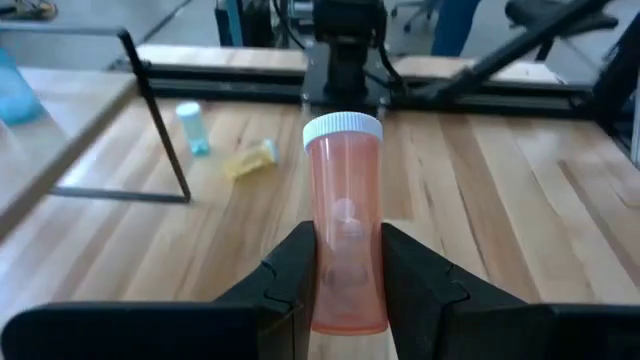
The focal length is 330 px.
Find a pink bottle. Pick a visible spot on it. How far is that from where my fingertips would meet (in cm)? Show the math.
Where the fingertips would meet: at (352, 239), depth: about 11.0 cm
Pink bottle: at (341, 134), depth: about 10.0 cm
Forward = object depth - fingertip depth = 10.0 - 11.0 = -1.0 cm
Right of the fingertips: about -0.4 cm
Down from the fingertips: about -3.4 cm
Distance = sqrt(forward^2 + right^2 + down^2) = sqrt((-1.0)^2 + (-0.4)^2 + (-3.4)^2) = 3.6 cm
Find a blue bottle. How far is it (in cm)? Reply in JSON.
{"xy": [21, 106], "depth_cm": 19.7}
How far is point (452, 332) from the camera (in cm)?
5.9
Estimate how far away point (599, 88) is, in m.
0.429
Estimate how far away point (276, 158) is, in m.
0.392
